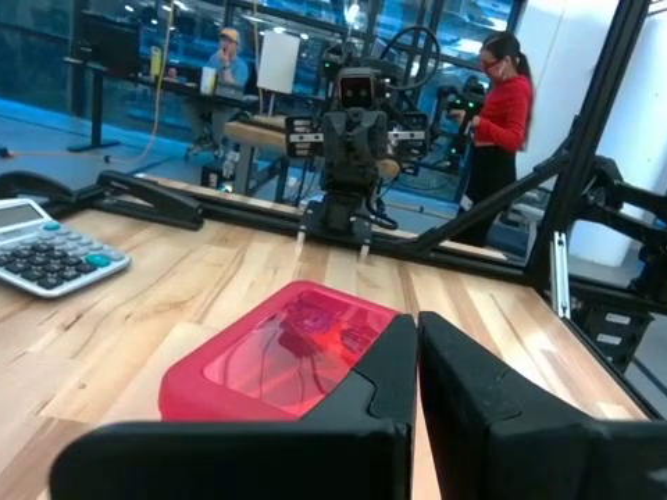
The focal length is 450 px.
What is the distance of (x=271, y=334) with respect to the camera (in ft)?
1.29

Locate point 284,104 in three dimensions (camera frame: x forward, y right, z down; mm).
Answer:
(2265, -240, -719)

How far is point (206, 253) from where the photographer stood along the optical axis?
0.62 metres

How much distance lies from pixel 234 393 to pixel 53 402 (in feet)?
0.44

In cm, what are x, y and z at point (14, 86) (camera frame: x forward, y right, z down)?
(388.1, -257.8, -132.6)

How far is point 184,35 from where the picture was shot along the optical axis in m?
3.44

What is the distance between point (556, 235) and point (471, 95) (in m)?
1.68

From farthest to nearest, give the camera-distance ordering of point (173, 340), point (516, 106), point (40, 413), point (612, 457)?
point (516, 106)
point (173, 340)
point (40, 413)
point (612, 457)

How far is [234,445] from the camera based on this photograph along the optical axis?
36 mm

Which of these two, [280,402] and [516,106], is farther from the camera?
[516,106]

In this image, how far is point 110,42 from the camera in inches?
134.58

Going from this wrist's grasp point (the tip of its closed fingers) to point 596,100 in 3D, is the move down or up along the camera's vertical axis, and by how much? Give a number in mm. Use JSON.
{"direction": "up", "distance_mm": 253}

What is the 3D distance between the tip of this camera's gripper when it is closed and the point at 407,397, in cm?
4.4

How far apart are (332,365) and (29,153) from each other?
374.4cm

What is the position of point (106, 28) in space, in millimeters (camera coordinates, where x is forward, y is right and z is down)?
(3404, -1636, -1605)

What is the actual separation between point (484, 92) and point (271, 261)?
6.422 feet

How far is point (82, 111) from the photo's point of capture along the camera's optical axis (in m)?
3.91

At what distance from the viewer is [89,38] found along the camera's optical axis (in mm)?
3436

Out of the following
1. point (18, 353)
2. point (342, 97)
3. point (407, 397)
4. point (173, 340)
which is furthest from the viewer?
point (342, 97)

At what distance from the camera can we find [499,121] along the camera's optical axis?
2.15m

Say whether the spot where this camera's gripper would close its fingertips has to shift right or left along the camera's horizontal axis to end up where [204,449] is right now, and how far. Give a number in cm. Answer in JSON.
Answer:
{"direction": "left", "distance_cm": 3.0}

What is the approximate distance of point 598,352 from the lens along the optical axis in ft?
1.85

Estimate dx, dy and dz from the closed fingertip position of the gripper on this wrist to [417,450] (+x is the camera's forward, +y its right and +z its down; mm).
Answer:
(227, 44, 132)

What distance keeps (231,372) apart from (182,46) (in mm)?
3665

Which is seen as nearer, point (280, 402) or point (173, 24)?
point (280, 402)

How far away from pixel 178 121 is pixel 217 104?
473mm

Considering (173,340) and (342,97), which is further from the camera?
(342,97)
